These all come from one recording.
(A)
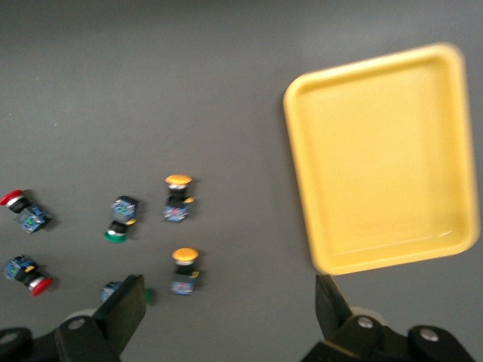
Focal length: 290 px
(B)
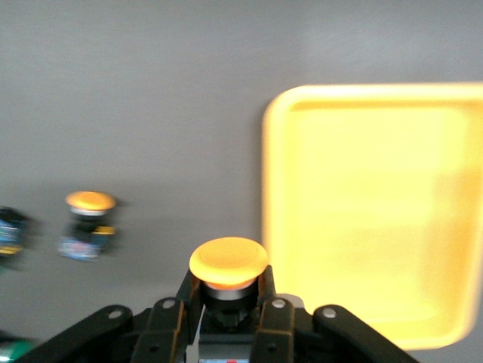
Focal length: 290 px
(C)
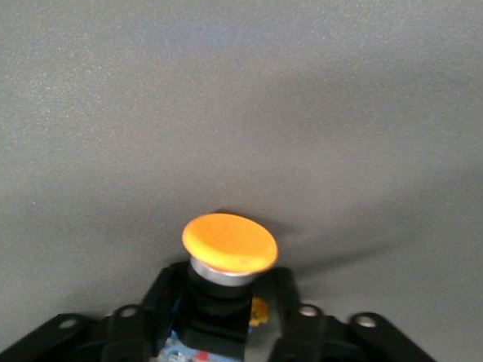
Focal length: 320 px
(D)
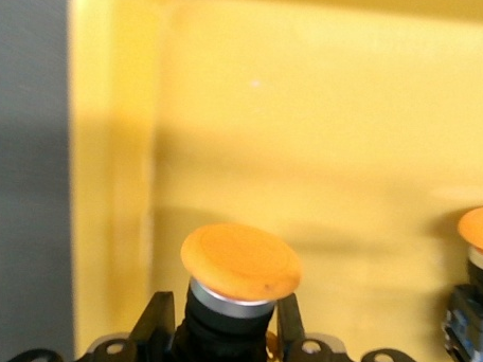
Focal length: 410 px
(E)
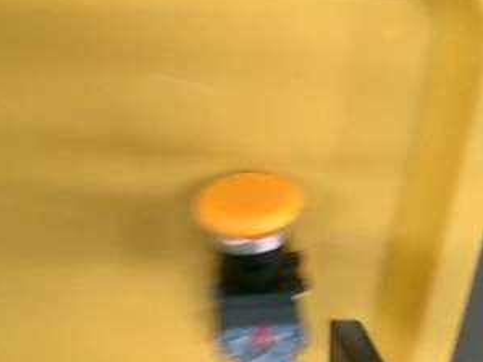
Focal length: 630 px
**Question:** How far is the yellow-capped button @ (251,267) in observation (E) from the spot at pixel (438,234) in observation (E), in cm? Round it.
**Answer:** about 7 centimeters

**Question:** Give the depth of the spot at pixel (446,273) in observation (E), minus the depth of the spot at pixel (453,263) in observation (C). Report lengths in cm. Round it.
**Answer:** 10 centimeters

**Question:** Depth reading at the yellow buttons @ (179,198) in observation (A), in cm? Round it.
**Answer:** about 50 centimeters

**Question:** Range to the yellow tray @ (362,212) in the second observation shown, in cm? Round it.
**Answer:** about 36 centimeters

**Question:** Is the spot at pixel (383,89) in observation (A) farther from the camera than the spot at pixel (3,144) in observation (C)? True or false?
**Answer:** true

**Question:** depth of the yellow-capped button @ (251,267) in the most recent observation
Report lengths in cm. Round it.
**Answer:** about 24 centimeters

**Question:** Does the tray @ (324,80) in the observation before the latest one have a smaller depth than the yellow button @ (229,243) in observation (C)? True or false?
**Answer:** false

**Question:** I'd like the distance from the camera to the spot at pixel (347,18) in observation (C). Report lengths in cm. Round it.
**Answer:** about 12 centimeters

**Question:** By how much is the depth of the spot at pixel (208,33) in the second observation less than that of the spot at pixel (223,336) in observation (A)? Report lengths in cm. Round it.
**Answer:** 26 centimeters

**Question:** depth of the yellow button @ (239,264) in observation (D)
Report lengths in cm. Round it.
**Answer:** about 12 centimeters

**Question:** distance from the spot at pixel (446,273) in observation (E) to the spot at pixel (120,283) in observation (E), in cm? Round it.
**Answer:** about 13 centimeters

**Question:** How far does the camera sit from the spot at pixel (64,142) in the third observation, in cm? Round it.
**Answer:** about 14 centimeters

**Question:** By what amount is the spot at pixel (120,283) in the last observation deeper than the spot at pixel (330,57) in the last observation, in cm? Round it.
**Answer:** about 4 centimeters

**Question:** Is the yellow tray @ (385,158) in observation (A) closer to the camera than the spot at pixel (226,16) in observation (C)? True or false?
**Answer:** false

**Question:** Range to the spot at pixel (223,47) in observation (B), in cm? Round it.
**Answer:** about 31 centimeters

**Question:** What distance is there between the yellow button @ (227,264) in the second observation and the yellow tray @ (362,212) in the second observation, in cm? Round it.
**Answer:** about 28 centimeters

